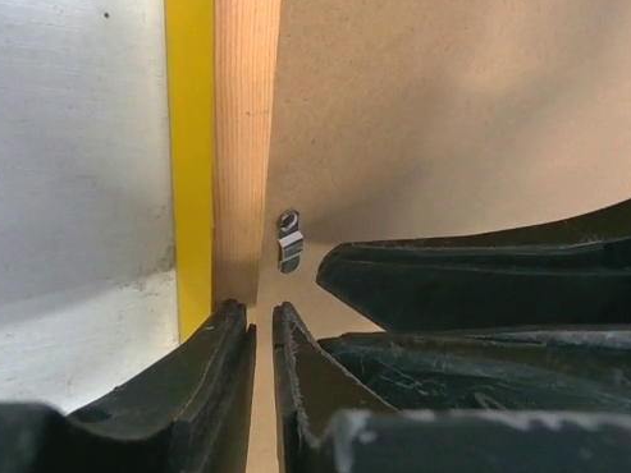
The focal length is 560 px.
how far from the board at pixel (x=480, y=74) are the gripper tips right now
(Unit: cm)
10.3 cm

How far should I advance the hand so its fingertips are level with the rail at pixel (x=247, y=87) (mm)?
17 mm

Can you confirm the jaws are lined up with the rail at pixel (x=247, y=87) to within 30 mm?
nope

